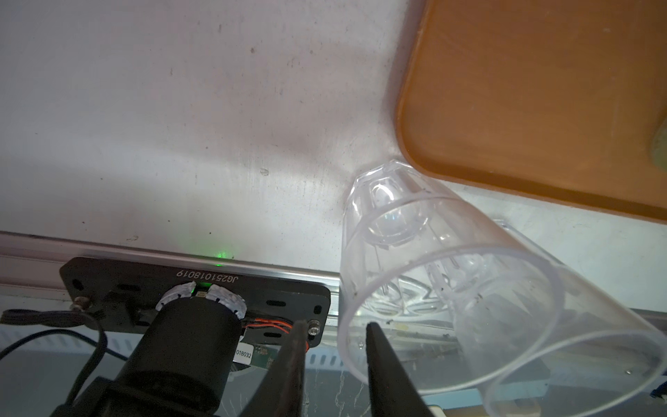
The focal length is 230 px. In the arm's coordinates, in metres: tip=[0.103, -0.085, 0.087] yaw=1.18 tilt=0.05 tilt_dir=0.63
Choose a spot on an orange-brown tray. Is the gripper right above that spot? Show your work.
Orange-brown tray: at (531, 110)
Spot straight below the gripper: (327, 222)
Error right in the image ~ 0.117 m
Error up in the image ~ 0.072 m
Image right, in the arm's axes = (cos(yaw), sin(yaw)) = (cos(1.18), sin(1.18)) = (0.381, 0.925)
Image up, in the arm's axes = (-sin(yaw), cos(yaw)) = (-0.925, 0.381)
Move = error right * image right + error up * image up = 0.117 * (0.381, 0.925) + 0.072 * (-0.925, 0.381) = (-0.022, 0.136) m
Goal = tip + move = (0.103, -0.085) + (-0.022, 0.136) = (0.081, 0.051) m
Length of the move = sqrt((-0.022)**2 + 0.136**2) = 0.138 m
Lined up (within 0.02 m)? 0.138 >= 0.02, so no
